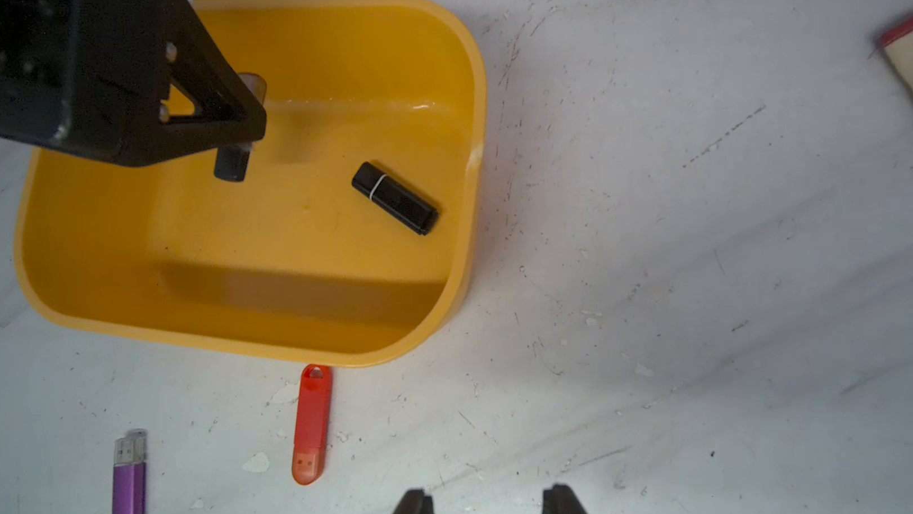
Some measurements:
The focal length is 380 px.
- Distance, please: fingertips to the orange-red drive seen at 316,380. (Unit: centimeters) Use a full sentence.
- The separation between the fingertips and the orange-red drive seen at 316,380 measures 16.6 cm.
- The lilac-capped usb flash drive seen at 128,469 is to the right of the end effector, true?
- No
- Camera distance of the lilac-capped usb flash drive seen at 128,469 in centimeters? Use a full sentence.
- The estimated depth of the lilac-capped usb flash drive seen at 128,469 from the camera is 23.9 cm.
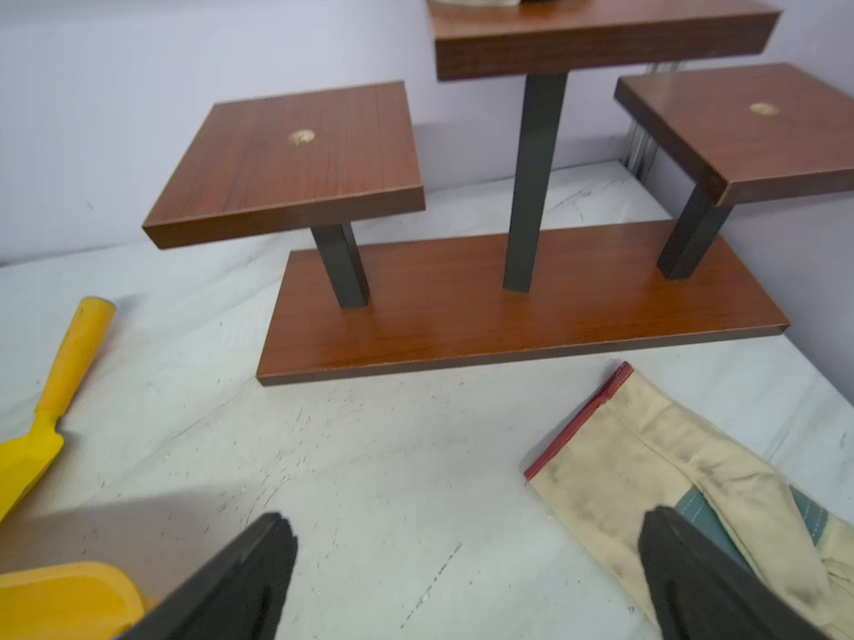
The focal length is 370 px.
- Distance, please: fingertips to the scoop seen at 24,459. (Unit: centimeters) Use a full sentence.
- The separation between the fingertips and the scoop seen at 24,459 measures 38.8 cm.
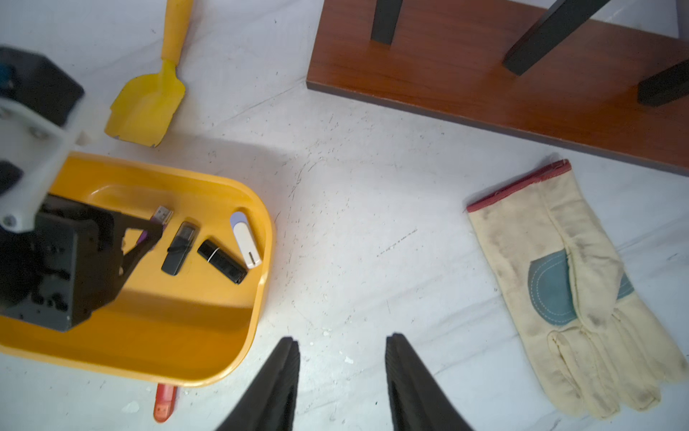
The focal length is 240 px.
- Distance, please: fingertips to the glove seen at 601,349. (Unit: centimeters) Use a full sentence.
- The separation between the fingertips and the glove seen at 601,349 measures 33.5 cm.
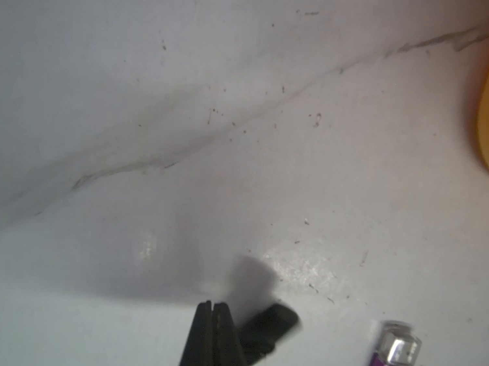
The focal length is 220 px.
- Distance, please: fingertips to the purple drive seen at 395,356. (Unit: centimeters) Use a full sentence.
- The separation between the fingertips and the purple drive seen at 395,356 measures 9.8 cm.
